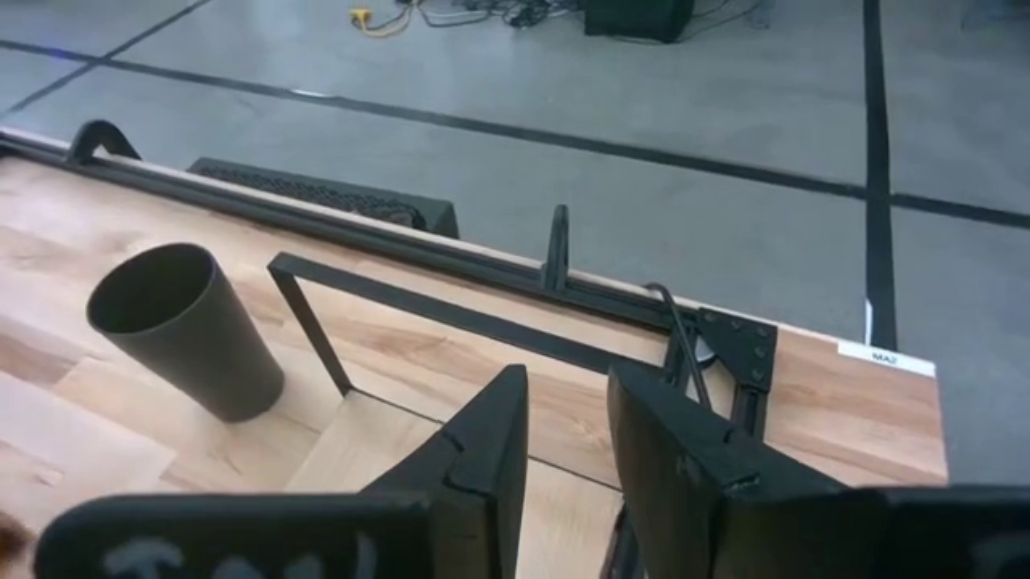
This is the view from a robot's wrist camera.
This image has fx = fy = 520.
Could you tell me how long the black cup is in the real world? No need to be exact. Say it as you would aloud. fourteen centimetres
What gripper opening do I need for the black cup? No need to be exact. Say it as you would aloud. eight centimetres
